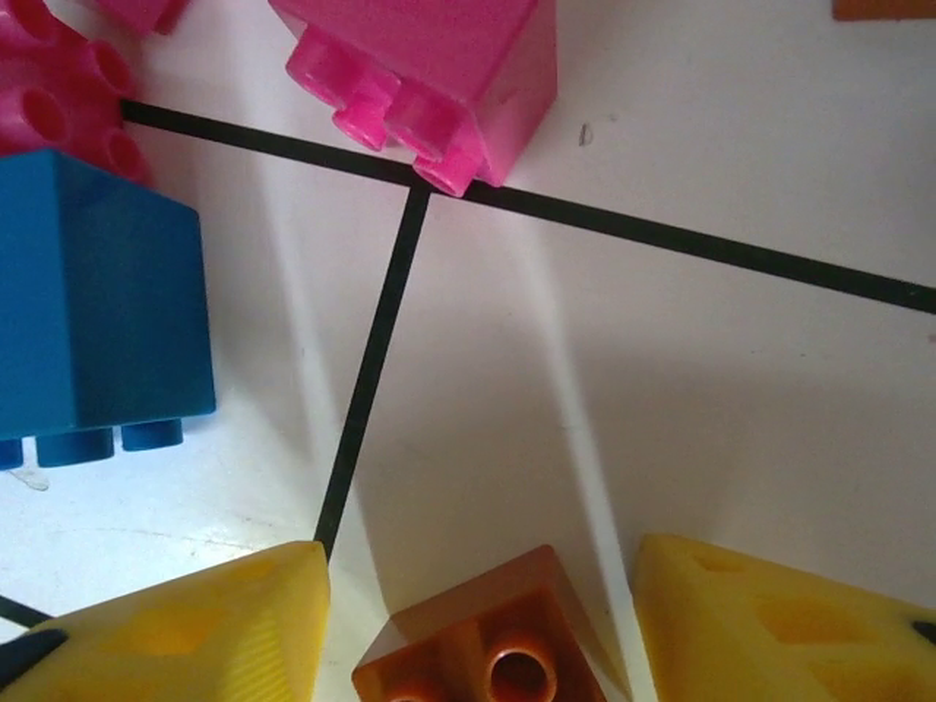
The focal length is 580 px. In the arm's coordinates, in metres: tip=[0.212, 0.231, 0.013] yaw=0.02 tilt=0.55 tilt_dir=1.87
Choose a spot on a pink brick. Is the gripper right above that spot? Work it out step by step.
Pink brick: pixel (449, 79)
Spot straight below the gripper: (480, 570)
Error right in the picture ≈ 0.002 m
Error up in the picture ≈ 0.066 m
Picture right, in the arm's axes = (cos(yaw), sin(yaw)) = (cos(0.02), sin(0.02)) = (1.000, 0.020)
Picture up, in the arm's axes = (-sin(yaw), cos(yaw)) = (-0.020, 1.000)
Move = error right × picture right + error up × picture up = 0.002 × (1.000, 0.020) + 0.066 × (-0.020, 1.000) = (0.001, 0.066) m
Goal = tip + move = (0.212, 0.231) + (0.001, 0.066) = (0.213, 0.297) m
Length of the move = √(0.001² + 0.066²) = 0.066 m
Lined up (within 0.02 m)? 0.066 ≥ 0.02, so no
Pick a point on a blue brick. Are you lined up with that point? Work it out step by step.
Blue brick: pixel (106, 347)
Spot straight below the gripper: (480, 570)
Error right in the picture ≈ -0.049 m
Error up in the picture ≈ 0.036 m
Picture right, in the arm's axes = (cos(yaw), sin(yaw)) = (cos(0.02), sin(0.02)) = (1.000, 0.020)
Picture up, in the arm's axes = (-sin(yaw), cos(yaw)) = (-0.020, 1.000)
Move = error right × picture right + error up × picture up = -0.049 × (1.000, 0.020) + 0.036 × (-0.020, 1.000) = (-0.050, 0.035) m
Goal = tip + move = (0.212, 0.231) + (-0.050, 0.035) = (0.162, 0.266) m
Length of the move = √((-0.050)² + 0.035²) = 0.061 m
Lined up (within 0.02 m)? 0.061 ≥ 0.02, so no
